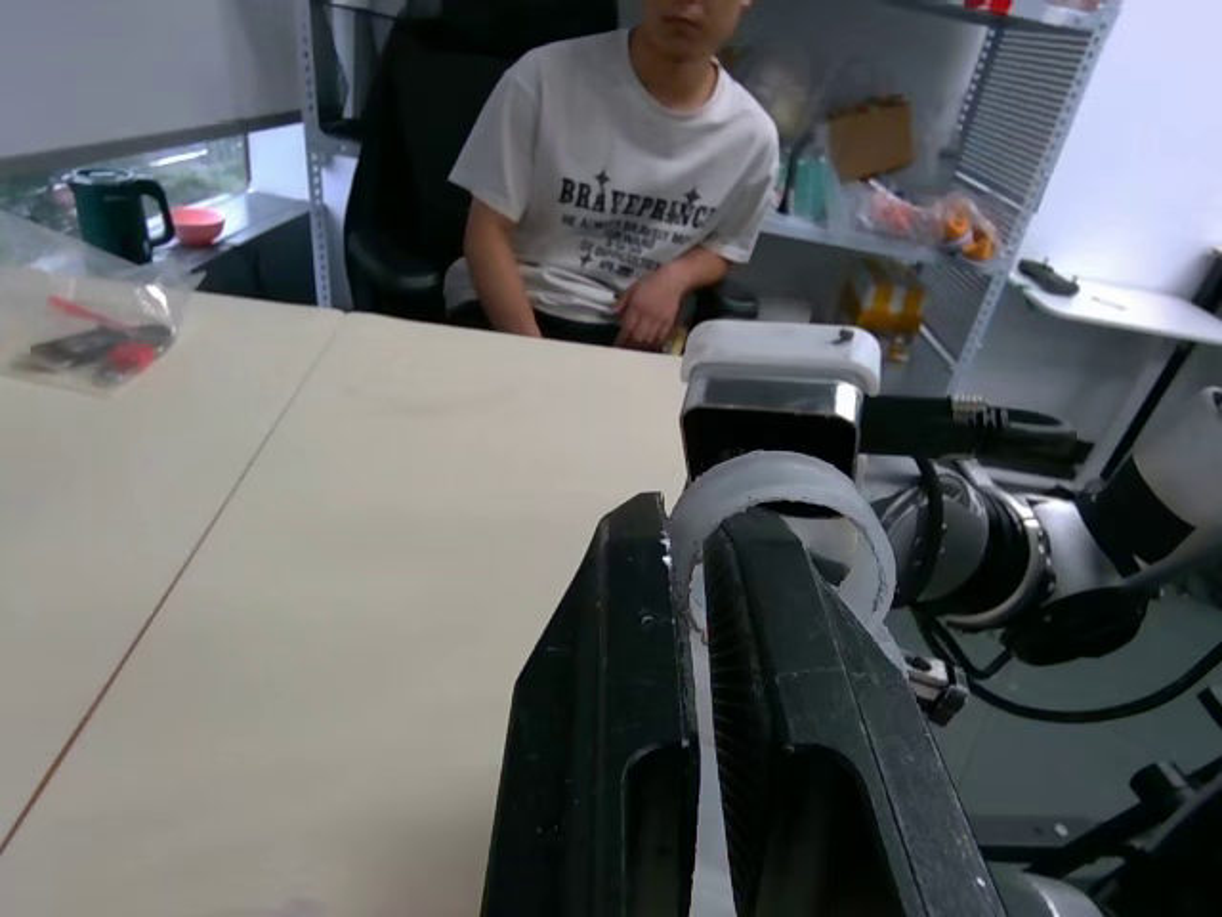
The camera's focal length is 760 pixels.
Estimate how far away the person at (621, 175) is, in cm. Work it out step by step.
Real span: about 49.1 cm
Edges: (451, 175), (776, 175)
Span in pixels = 776 - 451 = 325 px
Depth = focal length * real span / span in pixels = 760 * 49.1 / 325 = 114.8 cm
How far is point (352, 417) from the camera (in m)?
0.543
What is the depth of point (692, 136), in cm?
107.8
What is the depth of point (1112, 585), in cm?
32.5
